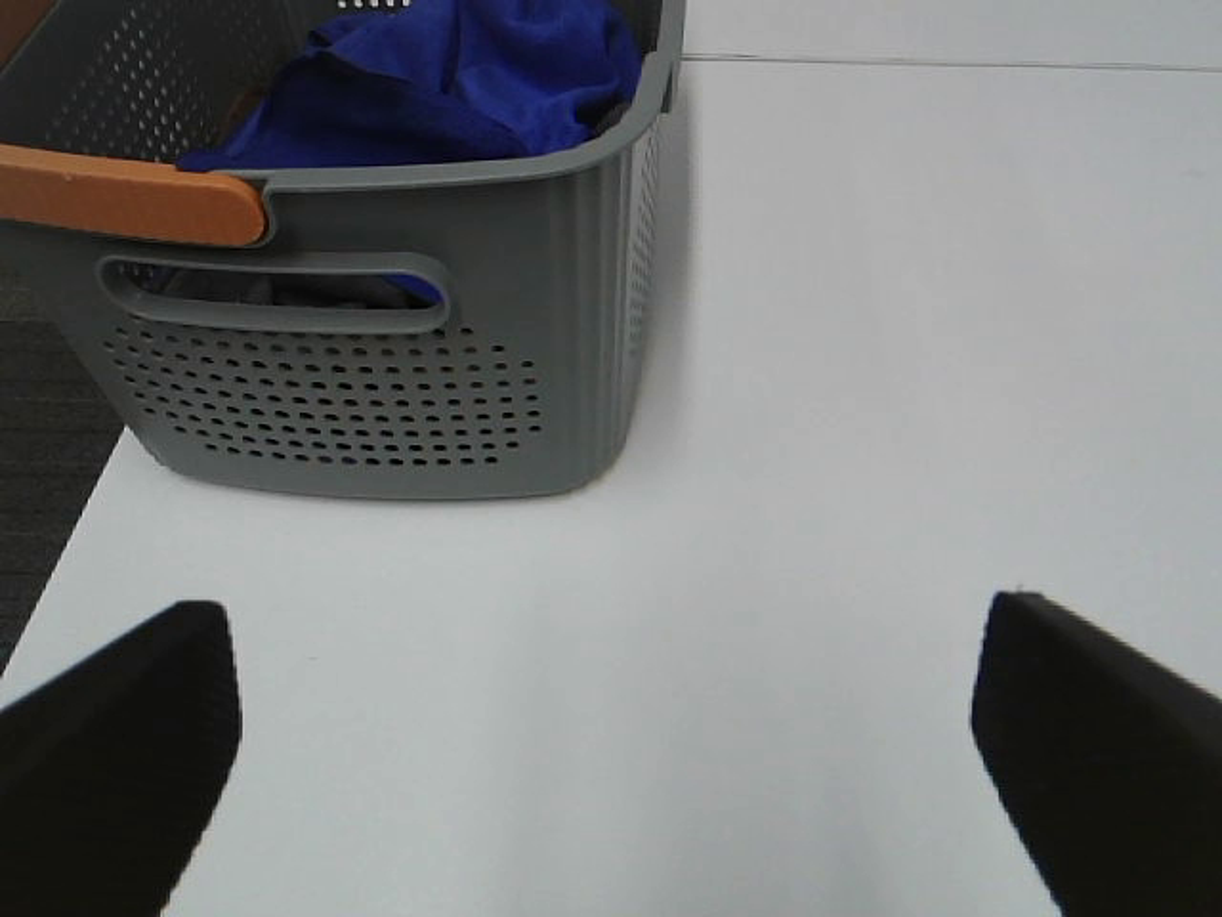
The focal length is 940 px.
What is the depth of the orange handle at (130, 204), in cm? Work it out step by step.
True span ≈ 2.5 cm
Opposite edges: (126, 237), (136, 161)
Span in the image = √((136 − 126)² + (237 − 161)²) = 77 px
Distance from the camera = focal length × true span / span in the image = 940 × 2.5 / 77 = 30.5 cm
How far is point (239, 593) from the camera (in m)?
0.409
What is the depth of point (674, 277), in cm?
53.8
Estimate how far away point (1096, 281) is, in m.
0.531
